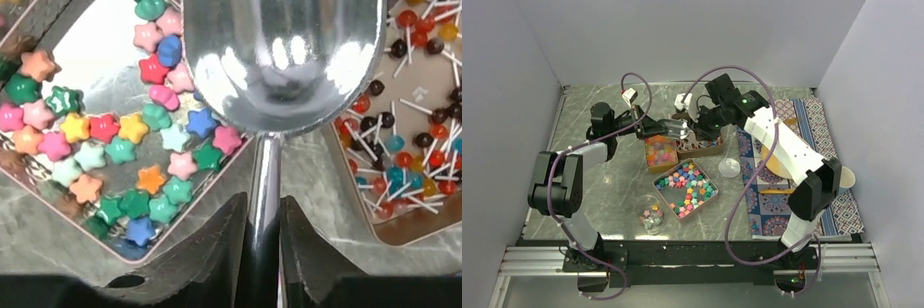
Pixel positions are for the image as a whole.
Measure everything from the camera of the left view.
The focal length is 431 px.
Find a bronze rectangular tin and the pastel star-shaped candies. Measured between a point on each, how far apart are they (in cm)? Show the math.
Bronze rectangular tin: at (96, 40), depth ≈ 33.5 cm
Pastel star-shaped candies: at (85, 126), depth ≈ 33.2 cm
Offset in the image plane ≈ 6.8 cm
Depth offset = 33.5 - 33.2 = 0.3 cm
Straight-line distance = sqrt(offset in the image plane^2 + depth offset^2) = sqrt(6.8^2 + 0.3^2) = 6.8 cm
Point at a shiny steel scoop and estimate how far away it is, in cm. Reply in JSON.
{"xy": [280, 2], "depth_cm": 12.1}
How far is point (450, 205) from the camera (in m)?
0.348
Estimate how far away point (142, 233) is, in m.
0.346
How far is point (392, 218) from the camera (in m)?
0.358
